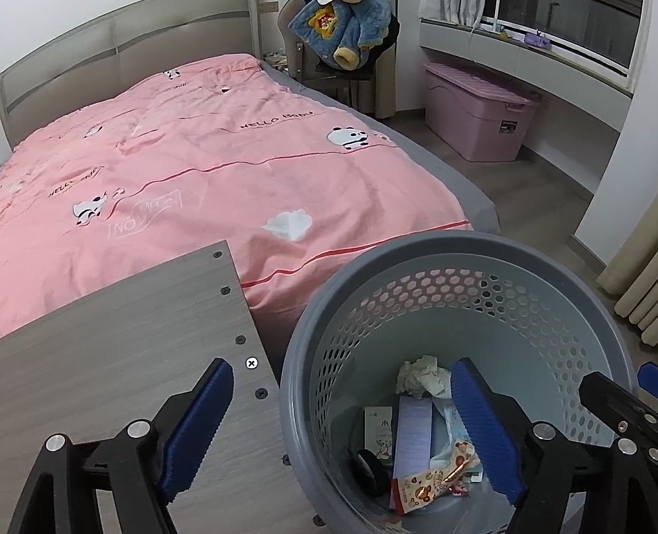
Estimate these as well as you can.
[INFO] line length pixel (381, 486) to pixel (447, 200) (centimetres): 45.2
[INFO] line length pixel (136, 300) to pixel (517, 342) (centimetres): 37.2
[INFO] line length pixel (329, 412) to pixel (407, 26) (centimetres): 222.4
